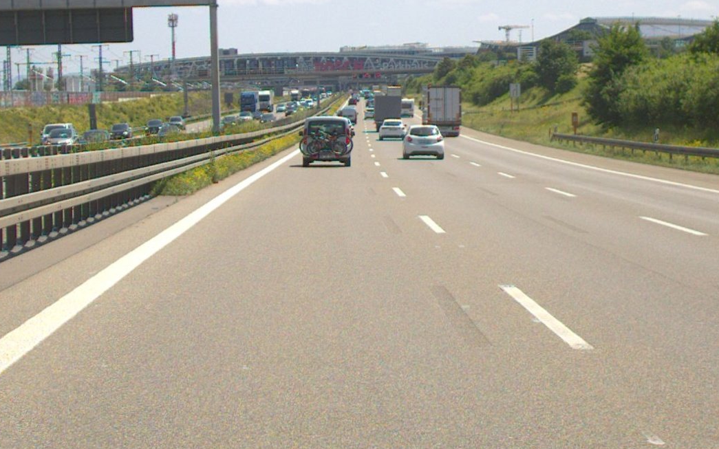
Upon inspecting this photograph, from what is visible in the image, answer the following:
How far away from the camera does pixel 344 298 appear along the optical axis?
21006 mm

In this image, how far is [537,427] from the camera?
40.0 ft

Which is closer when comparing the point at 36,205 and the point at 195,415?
the point at 195,415

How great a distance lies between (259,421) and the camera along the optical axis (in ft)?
40.4

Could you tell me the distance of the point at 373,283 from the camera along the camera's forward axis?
75.8ft

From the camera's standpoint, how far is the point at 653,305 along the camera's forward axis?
2015cm

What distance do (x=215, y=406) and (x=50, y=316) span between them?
5.93 metres

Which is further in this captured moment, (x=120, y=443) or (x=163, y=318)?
(x=163, y=318)

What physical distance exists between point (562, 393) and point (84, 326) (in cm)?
543

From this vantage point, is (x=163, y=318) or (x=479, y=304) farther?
(x=479, y=304)

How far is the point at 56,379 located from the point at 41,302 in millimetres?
6290

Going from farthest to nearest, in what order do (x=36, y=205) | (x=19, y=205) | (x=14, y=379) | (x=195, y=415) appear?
(x=36, y=205)
(x=19, y=205)
(x=14, y=379)
(x=195, y=415)

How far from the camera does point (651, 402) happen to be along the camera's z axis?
43.5 feet

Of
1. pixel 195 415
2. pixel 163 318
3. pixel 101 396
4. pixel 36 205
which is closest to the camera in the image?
pixel 195 415

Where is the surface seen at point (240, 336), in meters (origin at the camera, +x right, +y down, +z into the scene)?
(-0.87, 0.81, 17.29)

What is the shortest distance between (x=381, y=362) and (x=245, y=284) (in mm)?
7697

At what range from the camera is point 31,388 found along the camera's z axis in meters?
13.8

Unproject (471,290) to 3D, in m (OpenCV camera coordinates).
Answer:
(1.05, 0.61, 22.05)

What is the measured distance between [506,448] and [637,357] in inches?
183

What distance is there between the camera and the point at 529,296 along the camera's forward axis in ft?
70.0

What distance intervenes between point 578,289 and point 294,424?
10.5 m

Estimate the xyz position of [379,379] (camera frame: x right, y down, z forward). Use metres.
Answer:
(0.12, 0.94, 14.41)

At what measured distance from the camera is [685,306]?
2017 cm
